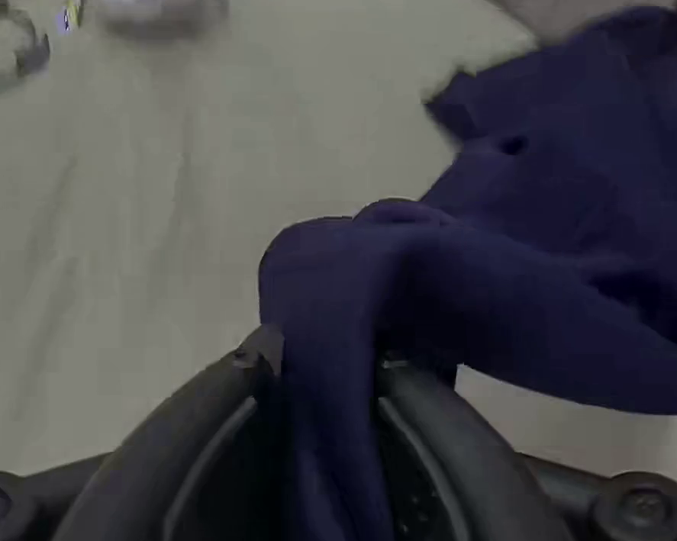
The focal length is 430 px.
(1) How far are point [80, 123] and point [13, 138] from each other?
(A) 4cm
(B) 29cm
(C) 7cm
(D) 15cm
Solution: (C) 7cm
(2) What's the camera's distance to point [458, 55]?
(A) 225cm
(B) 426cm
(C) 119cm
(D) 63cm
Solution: (D) 63cm
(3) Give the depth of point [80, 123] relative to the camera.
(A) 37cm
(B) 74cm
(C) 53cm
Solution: (A) 37cm
